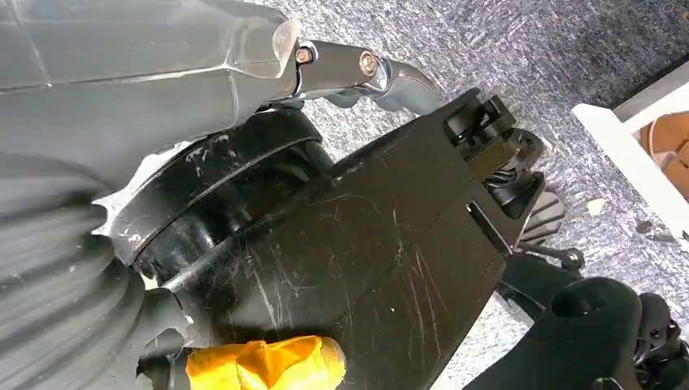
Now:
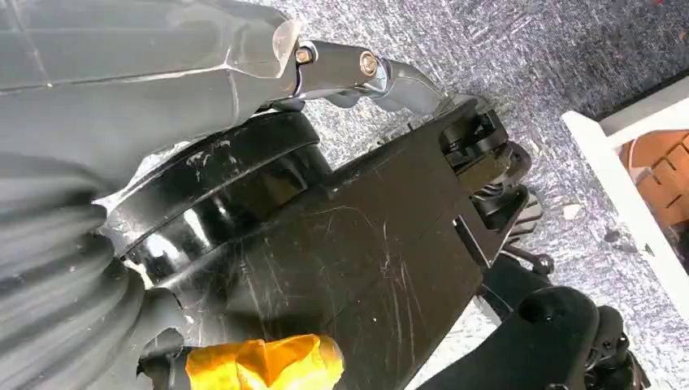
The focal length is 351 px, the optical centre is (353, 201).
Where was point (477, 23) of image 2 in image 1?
[473, 30]
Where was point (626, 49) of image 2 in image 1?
[628, 35]
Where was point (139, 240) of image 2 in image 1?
[145, 244]
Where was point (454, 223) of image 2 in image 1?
[468, 208]
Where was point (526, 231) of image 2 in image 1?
[551, 231]
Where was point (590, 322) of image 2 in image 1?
[632, 310]
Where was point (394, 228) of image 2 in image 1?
[404, 215]
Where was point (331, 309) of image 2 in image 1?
[344, 300]
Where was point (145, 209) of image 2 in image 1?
[149, 210]
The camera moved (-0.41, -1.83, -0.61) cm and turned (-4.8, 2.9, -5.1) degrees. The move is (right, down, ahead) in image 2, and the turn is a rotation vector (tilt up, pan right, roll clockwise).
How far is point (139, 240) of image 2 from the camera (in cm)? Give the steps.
Match in image 1: (145, 244)
Lens distortion: small
With the camera's turn undone = (145, 244) rotated by (4.8, -2.9, 5.1) degrees = (119, 195)
Shift in y = 195 - 240 = -45 px
Pixels from centre = 195 - 201 = -6 px
Depth = (focal length × move down - pixels from centre × move ahead) / shift = (351 × (-1.83) - (-6) × (-0.61)) / (-45) = (-642.33 - 3.66) / (-45) = -645.99 / (-45) = 14.4 cm
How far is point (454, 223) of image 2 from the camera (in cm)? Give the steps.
Match in image 1: (468, 208)
Lens distortion: small
With the camera's turn undone = (468, 208) rotated by (4.8, -2.9, 5.1) degrees = (449, 188)
Shift in y = 188 - 223 = -35 px
Pixels from centre = 188 - 201 = -13 px
Depth = (focal length × move down - pixels from centre × move ahead) / shift = (351 × (-1.83) - (-13) × (-0.61)) / (-35) = (-642.33 - 7.93) / (-35) = -650.26 / (-35) = 18.6 cm
